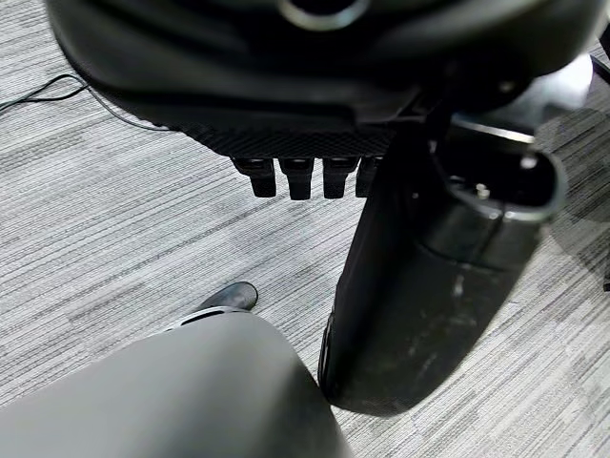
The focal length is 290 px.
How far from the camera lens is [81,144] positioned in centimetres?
57.5

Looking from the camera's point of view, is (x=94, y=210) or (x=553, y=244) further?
(x=553, y=244)

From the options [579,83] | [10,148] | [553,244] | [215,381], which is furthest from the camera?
[553,244]

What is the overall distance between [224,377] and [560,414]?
1058mm

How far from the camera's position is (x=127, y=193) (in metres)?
0.584

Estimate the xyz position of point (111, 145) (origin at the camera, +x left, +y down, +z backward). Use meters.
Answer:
(0.422, -0.192, -0.587)

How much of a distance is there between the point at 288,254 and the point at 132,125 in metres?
0.419

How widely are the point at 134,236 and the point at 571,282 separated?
1.143 m

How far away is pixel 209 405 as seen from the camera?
0.356 ft

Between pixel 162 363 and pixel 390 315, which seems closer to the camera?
pixel 390 315

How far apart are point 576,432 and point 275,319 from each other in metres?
0.905

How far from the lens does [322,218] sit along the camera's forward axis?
676mm

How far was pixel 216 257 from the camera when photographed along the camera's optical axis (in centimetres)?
61.0

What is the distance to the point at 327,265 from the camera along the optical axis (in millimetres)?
666

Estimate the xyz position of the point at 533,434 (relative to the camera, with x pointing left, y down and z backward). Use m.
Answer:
(-0.561, 0.510, -0.760)

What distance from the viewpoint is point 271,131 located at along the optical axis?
6.7 centimetres

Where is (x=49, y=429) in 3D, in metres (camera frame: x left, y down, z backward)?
(0.084, 0.059, -0.088)

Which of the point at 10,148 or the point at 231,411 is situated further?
the point at 10,148

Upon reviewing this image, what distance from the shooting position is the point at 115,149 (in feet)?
1.930

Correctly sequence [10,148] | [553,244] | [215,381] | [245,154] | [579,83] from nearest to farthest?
[579,83]
[245,154]
[215,381]
[10,148]
[553,244]

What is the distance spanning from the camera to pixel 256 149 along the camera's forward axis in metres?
0.086

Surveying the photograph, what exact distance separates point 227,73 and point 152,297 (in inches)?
24.72

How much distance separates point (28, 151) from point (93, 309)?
1.083ft
